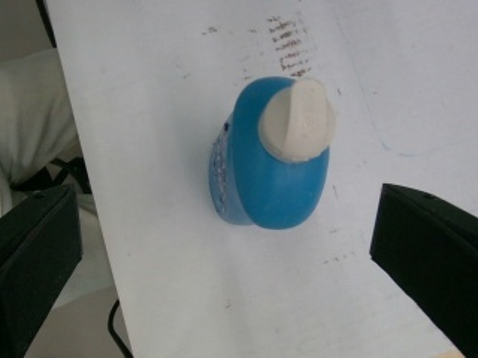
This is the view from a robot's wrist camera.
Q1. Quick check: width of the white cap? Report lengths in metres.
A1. approx. 0.032 m

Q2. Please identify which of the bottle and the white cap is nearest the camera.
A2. the white cap

